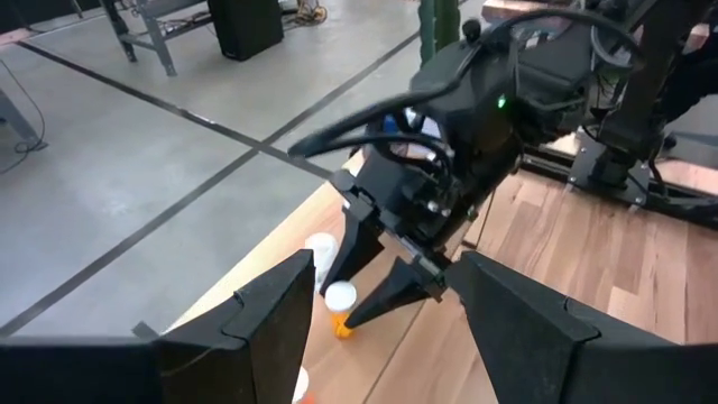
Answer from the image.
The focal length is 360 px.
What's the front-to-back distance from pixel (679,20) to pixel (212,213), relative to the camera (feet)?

roughly 5.1 feet

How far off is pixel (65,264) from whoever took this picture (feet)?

roughly 5.4 feet

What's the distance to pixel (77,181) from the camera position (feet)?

roughly 6.8 feet

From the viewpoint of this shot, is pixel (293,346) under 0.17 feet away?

no

